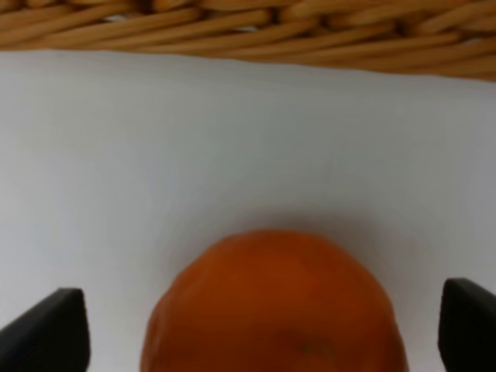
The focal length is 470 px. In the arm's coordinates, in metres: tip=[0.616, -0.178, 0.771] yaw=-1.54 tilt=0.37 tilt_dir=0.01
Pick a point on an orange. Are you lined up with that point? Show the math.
Orange: at (271, 310)
Spot straight below the gripper: (265, 309)
Offset right in the image ≈ 0.001 m
Offset up in the image ≈ 0.000 m
Image right, in the arm's axes = (cos(yaw), sin(yaw)) = (cos(-1.54), sin(-1.54)) = (0.031, -1.000)
Image up, in the arm's axes = (-sin(yaw), cos(yaw)) = (1.000, 0.031)
Move = offset right × image right + offset up × image up = 0.001 × (0.031, -1.000) + 0.000 × (1.000, 0.031) = (0.000, -0.001) m
New position = tip + move = (0.616, -0.178) + (0.000, -0.001) = (0.616, -0.179) m
Length of the move = √(0.000² + (-0.001)²) = 0.001 m
Lined up (within 0.02 m)? 0.001 < 0.02, so yes
